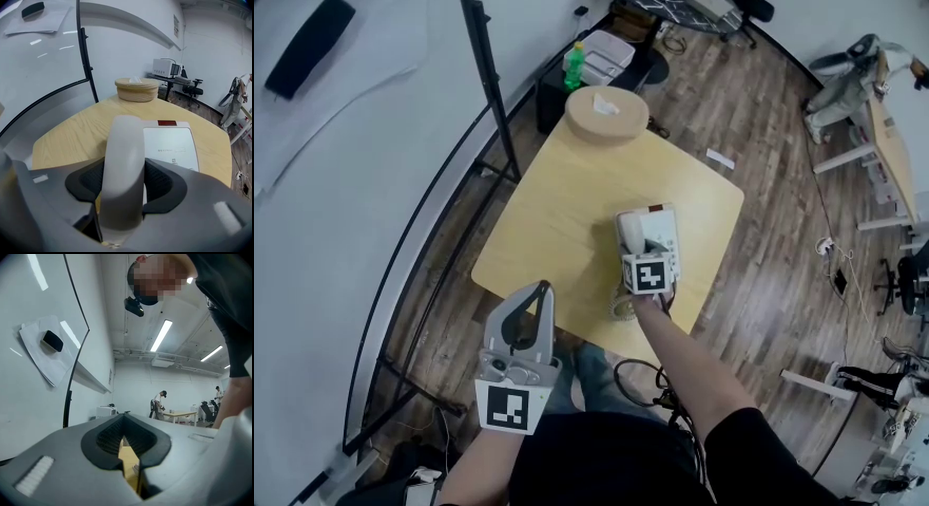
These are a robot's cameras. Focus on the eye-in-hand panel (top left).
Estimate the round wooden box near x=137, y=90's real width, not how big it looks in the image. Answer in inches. 3.5 in.
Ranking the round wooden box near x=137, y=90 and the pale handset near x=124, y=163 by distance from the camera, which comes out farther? The round wooden box.
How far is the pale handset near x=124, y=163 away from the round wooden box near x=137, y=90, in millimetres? 293 mm.
